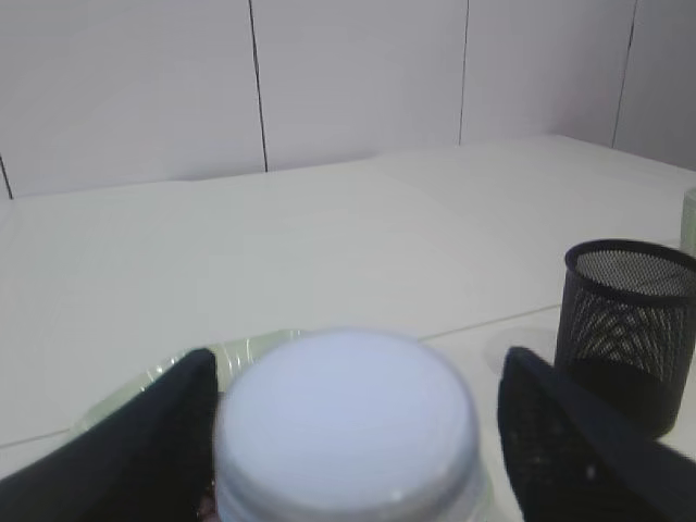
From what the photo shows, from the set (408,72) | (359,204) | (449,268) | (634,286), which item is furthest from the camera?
(408,72)

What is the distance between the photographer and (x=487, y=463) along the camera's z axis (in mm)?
329

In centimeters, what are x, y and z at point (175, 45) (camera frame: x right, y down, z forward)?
(-26.2, -30.1, 81.7)

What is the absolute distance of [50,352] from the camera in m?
0.454

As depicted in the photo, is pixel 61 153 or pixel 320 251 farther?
pixel 61 153

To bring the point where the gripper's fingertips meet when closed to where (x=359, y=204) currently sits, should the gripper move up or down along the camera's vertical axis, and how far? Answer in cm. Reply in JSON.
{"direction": "up", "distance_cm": 8.8}

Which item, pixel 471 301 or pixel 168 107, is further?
pixel 168 107

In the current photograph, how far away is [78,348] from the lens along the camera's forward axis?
0.459 m

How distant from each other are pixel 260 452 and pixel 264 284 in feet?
1.591

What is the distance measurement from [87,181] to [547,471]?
90.1cm

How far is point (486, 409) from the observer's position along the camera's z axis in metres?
0.372

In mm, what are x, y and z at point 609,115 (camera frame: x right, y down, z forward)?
(578, -283, 1195)

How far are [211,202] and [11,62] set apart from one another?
33.4cm

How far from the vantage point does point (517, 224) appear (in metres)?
0.682

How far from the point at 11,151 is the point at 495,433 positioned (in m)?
0.800

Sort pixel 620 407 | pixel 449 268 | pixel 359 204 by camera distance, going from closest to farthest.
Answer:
pixel 620 407
pixel 449 268
pixel 359 204

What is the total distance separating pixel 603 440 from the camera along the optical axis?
0.265 feet

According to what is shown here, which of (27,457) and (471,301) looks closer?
(27,457)

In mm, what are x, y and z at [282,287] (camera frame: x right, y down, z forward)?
(-68, 45, 548)

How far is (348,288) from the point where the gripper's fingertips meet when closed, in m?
0.421

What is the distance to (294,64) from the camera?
0.891m

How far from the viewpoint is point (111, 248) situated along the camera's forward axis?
0.657 meters

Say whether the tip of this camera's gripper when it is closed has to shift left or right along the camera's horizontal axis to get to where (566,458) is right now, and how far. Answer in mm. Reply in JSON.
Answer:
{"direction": "right", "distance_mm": 33}

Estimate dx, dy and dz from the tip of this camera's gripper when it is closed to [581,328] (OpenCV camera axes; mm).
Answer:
(143, 22, 215)

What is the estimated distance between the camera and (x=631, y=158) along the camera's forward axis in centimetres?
93.9

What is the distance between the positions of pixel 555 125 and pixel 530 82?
12.4 cm

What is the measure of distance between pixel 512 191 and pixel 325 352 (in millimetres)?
753
